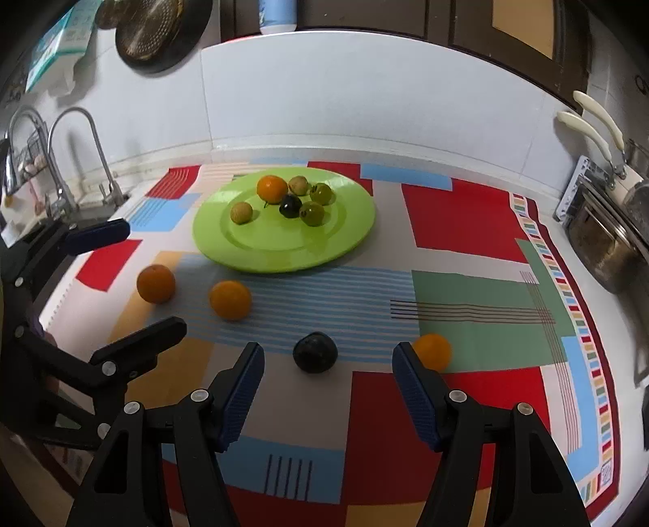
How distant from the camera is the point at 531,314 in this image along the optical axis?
0.677 ft

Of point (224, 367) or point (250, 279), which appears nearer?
point (224, 367)

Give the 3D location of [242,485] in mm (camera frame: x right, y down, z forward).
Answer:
(-56, 134, 114)

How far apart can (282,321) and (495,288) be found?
225mm

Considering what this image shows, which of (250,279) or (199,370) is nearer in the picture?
(199,370)

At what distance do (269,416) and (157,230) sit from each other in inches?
11.54

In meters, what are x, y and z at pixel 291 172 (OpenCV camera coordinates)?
(-0.055, -0.159, 0.348)

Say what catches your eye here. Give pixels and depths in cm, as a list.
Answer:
- plum [314, 352]: 15.9 cm
- oranges [156, 283]: 18.9 cm
- patterned mat [467, 227]: 30.1 cm
- green plate [344, 239]: 24.7 cm
- white backsplash wall [364, 93]: 30.0 cm

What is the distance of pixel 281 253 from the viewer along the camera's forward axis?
241mm

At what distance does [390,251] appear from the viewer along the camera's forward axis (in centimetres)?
26.2

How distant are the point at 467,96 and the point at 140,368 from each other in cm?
48.3

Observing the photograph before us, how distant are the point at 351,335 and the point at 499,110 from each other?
42.3cm

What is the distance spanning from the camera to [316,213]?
267 millimetres

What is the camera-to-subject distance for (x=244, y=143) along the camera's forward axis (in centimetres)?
37.9

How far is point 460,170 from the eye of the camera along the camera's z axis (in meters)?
0.355

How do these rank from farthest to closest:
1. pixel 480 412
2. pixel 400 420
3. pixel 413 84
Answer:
pixel 413 84
pixel 400 420
pixel 480 412

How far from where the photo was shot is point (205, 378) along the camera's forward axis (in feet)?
0.539

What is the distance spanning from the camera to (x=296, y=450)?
0.443 feet
